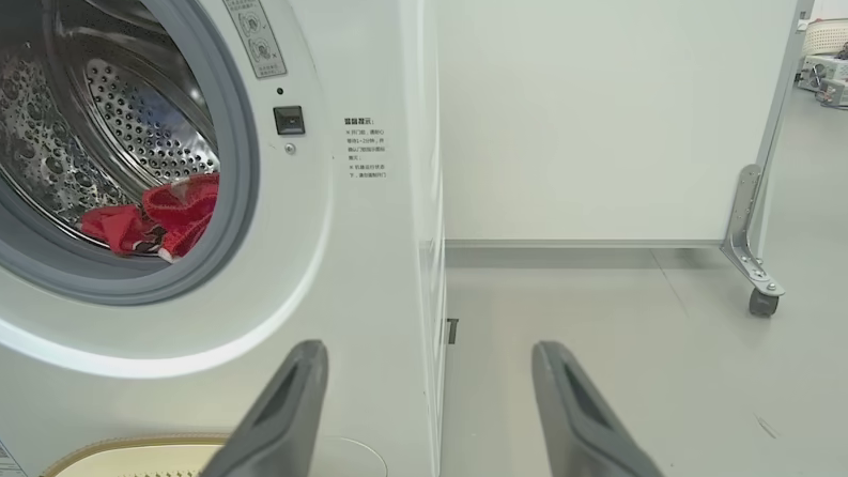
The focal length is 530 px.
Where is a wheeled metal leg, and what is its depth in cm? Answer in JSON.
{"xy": [768, 291], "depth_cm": 86.3}
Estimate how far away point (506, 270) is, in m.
1.065
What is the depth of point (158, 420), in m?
0.538
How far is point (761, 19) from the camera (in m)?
0.769
